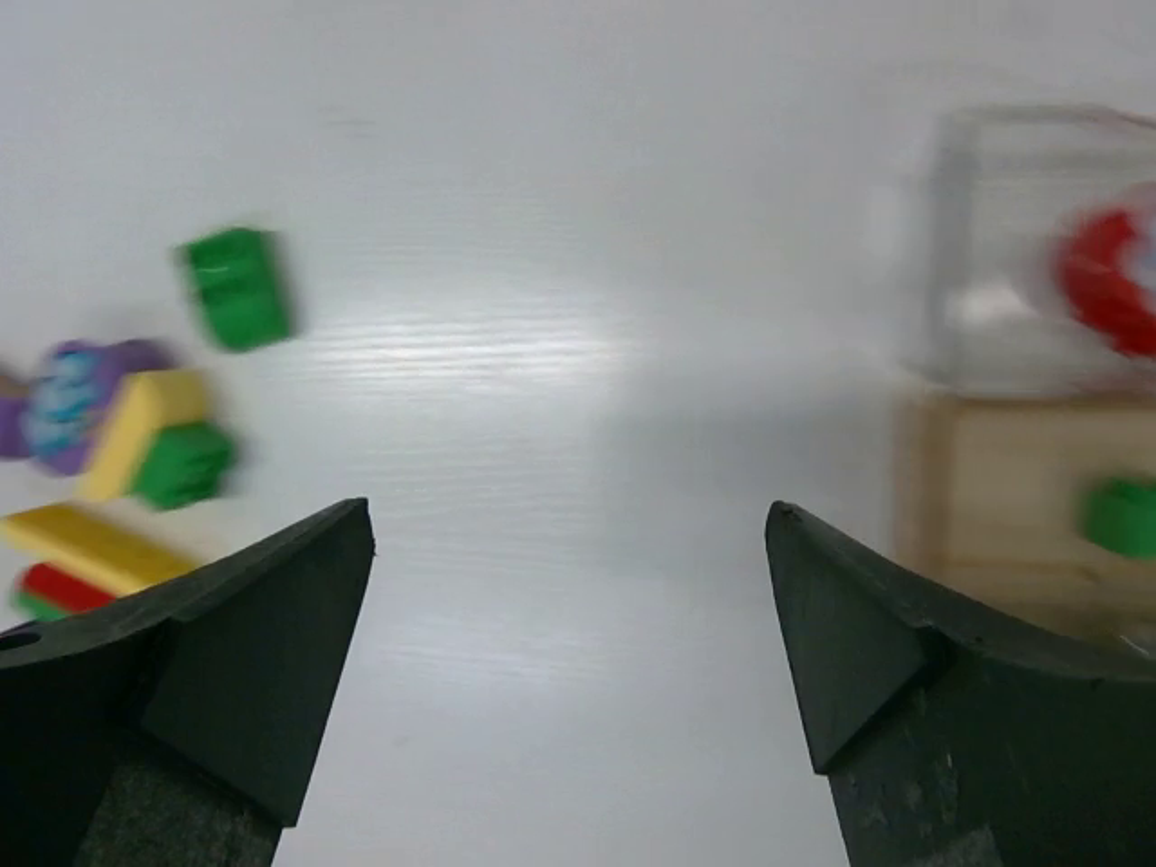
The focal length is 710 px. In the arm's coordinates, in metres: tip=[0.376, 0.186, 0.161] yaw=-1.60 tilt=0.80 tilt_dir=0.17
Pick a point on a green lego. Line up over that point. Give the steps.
Green lego: pixel (1124, 515)
Spot straight below the gripper: (653, 444)
Error right in the picture ≈ 0.166 m
Error up in the picture ≈ -0.020 m
Picture right, in the arm's axes = (cos(yaw), sin(yaw)) = (cos(-1.60), sin(-1.60)) = (-0.029, -1.000)
Picture up, in the arm's axes = (-sin(yaw), cos(yaw)) = (1.000, -0.029)
Move = error right × picture right + error up × picture up = 0.166 × (-0.029, -1.000) + (-0.020) × (1.000, -0.029) = (-0.025, -0.165) m
New position = tip + move = (0.376, 0.186) + (-0.025, -0.165) = (0.351, 0.021) m
Length of the move = √((-0.025)² + (-0.165)²) = 0.167 m
Lined up before the move (within 0.02 m)? 0.167 ≥ 0.02, so no
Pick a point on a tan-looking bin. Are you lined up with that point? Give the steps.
Tan-looking bin: pixel (976, 524)
Spot straight below the gripper: (653, 444)
Error right in the picture ≈ 0.125 m
Error up in the picture ≈ -0.029 m
Picture right, in the arm's axes = (cos(yaw), sin(yaw)) = (cos(-1.60), sin(-1.60)) = (-0.029, -1.000)
Picture up, in the arm's axes = (-sin(yaw), cos(yaw)) = (1.000, -0.029)
Move = error right × picture right + error up × picture up = 0.125 × (-0.029, -1.000) + (-0.029) × (1.000, -0.029) = (-0.033, -0.124) m
New position = tip + move = (0.376, 0.186) + (-0.033, -0.124) = (0.343, 0.062) m
Length of the move = √((-0.033)² + (-0.124)²) = 0.128 m
Lined up (within 0.02 m)? 0.128 ≥ 0.02, so no
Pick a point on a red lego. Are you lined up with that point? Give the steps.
Red lego: pixel (1102, 280)
Spot straight below the gripper: (653, 444)
Error right in the picture ≈ 0.155 m
Error up in the picture ≈ 0.061 m
Picture right, in the arm's axes = (cos(yaw), sin(yaw)) = (cos(-1.60), sin(-1.60)) = (-0.029, -1.000)
Picture up, in the arm's axes = (-sin(yaw), cos(yaw)) = (1.000, -0.029)
Move = error right × picture right + error up × picture up = 0.155 × (-0.029, -1.000) + 0.061 × (1.000, -0.029) = (0.057, -0.157) m
New position = tip + move = (0.376, 0.186) + (0.057, -0.157) = (0.433, 0.029) m
Length of the move = √(0.057² + (-0.157)²) = 0.167 m
Lined up (within 0.02 m)? 0.167 ≥ 0.02, so no
